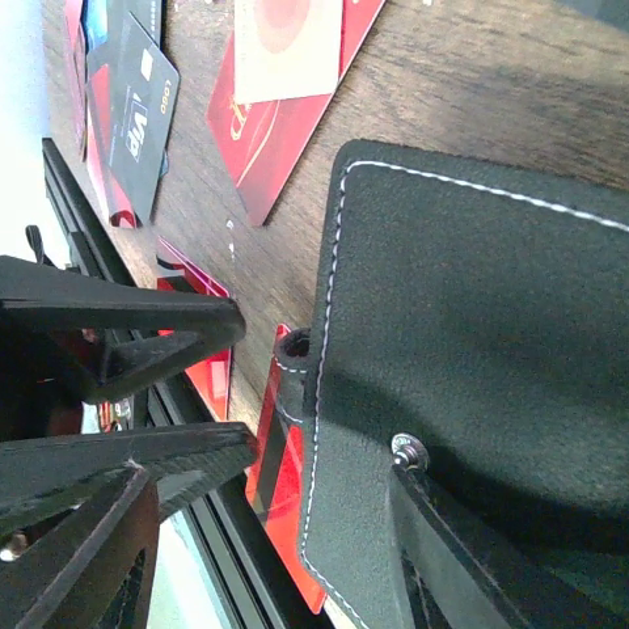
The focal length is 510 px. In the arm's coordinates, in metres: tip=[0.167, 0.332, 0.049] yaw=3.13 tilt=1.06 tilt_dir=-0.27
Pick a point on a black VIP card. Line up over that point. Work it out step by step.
Black VIP card: at (146, 81)
Spot straight below the gripper: (350, 474)
Error right in the picture ≈ -0.167 m
Error up in the picture ≈ 0.109 m
Picture right, in the arm's axes = (cos(yaw), sin(yaw)) = (cos(3.13), sin(3.13)) = (-1.000, 0.012)
Picture up, in the arm's axes = (-sin(yaw), cos(yaw)) = (-0.012, -1.000)
Move = error right × picture right + error up × picture up = -0.167 × (-1.000, 0.012) + 0.109 × (-0.012, -1.000) = (0.166, -0.111) m
New position = tip + move = (0.167, 0.332) + (0.166, -0.111) = (0.333, 0.221) m
Distance to move = √(0.166² + (-0.111)²) = 0.200 m
Lined up before moving (within 0.02 m)? 0.200 ≥ 0.02, so no
